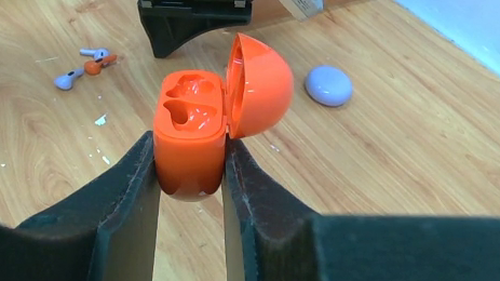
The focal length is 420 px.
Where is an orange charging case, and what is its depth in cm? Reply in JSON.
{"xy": [203, 107], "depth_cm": 12.5}
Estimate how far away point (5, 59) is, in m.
0.403
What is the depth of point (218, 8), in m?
0.366
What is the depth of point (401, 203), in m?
0.373
